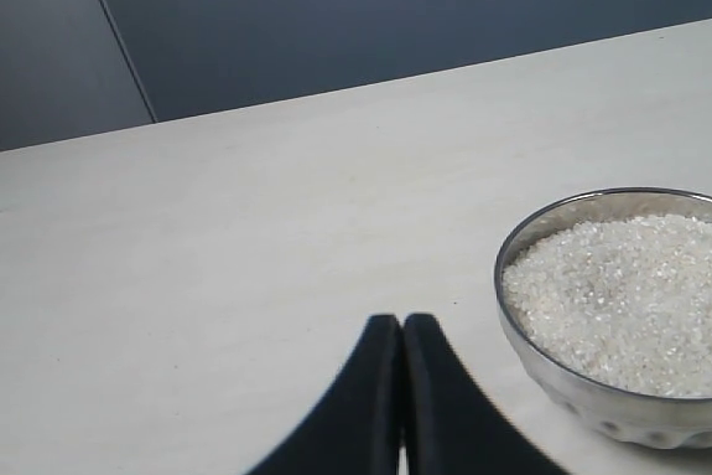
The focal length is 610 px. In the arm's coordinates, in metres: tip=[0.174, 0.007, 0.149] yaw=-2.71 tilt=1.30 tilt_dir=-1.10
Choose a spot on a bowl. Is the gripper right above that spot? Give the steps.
Bowl: pixel (596, 406)
Going straight down, the gripper lands: below the image
Error right in the image: about 0.062 m
Error up in the image: about 0.068 m
Image right, in the arm's axes = (cos(yaw), sin(yaw)) = (cos(-2.71), sin(-2.71)) = (-0.908, -0.418)
Image up, in the arm's axes = (-sin(yaw), cos(yaw)) = (0.418, -0.908)
Move = error right * image right + error up * image up = 0.062 * (-0.908, -0.418) + 0.068 * (0.418, -0.908) = (-0.028, -0.088) m
New position = tip + move = (0.174, 0.007) + (-0.028, -0.088) = (0.146, -0.081) m
Length of the move = sqrt((-0.028)^2 + (-0.088)^2) = 0.092 m
Lined up (within 0.02 m)? 0.092 >= 0.02, so no
